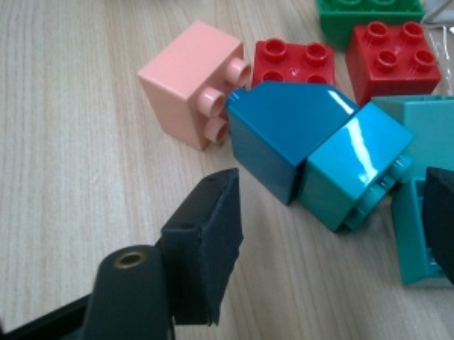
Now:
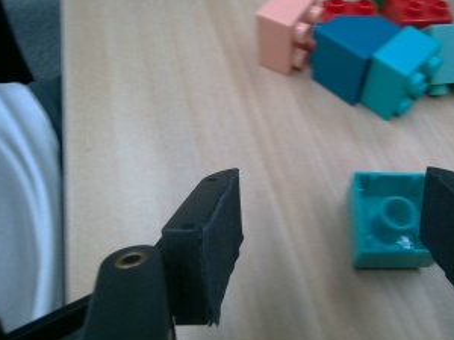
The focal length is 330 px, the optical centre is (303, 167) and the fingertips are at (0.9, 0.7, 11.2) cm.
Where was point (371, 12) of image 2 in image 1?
[324, 66]
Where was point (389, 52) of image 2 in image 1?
[332, 153]
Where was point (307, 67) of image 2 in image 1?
[228, 141]
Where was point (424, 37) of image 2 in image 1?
[391, 123]
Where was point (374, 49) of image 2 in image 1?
[311, 147]
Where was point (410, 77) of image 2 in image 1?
[364, 196]
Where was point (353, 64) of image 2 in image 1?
[281, 165]
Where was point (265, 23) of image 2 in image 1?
[154, 90]
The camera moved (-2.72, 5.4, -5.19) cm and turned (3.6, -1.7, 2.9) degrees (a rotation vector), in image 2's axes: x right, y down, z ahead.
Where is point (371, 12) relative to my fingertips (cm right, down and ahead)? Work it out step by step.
In image 1: (324, 66)
Lens distortion: small
Without the rotation = (324, 66) rotated by (-3.6, 1.7, -2.9) degrees = (329, 87)
Shift in y = 87 - 12 = 75 px
Pixels from centre = 87 - 167 = -80 px
Depth = (focal length * move down - pixels from centre * move ahead) / shift = (330 * 5.4 - (-80) * (-5.19)) / 75 = (1782 - 415.2) / 75 = 1366.8 / 75 = 18.2 cm
Right of the camera = (x - centre x) * depth / focal length = (371 - 303) * 18.2 / 330 = 3.8 cm
Down from the camera = (y - centre y) * depth / focal length = (12 - 167) * 18.2 / 330 = -8.5 cm
From the fingertips = (right, down, depth) - fingertips = (3.8, -8.5, 18.2) - (0.9, 0.7, 11.2) = (2.9, -9.2, 7.0) cm
Between the fingers? no
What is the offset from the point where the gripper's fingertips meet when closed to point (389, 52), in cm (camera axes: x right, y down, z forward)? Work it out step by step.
In image 1: (332, 153)
Lens distortion: small
Without the rotation = (332, 153) rotated by (-3.6, 1.7, -2.9) degrees = (342, 172)
Shift in y = 172 - 52 = 120 px
Pixels from centre = 172 - 167 = 5 px
Depth = (focal length * move down - pixels from centre * move ahead) / shift = (330 * 5.4 - 5 * (-5.19)) / 120 = (1782 - (-25.95)) / 120 = 1807.95 / 120 = 15.1 cm
Right of the camera = (x - centre x) * depth / focal length = (389 - 303) * 15.1 / 330 = 3.9 cm
Down from the camera = (y - centre y) * depth / focal length = (52 - 167) * 15.1 / 330 = -5.3 cm
From the fingertips = (right, down, depth) - fingertips = (3.9, -5.3, 15.1) - (0.9, 0.7, 11.2) = (3.0, -6.0, 3.9) cm
Between the fingers? no
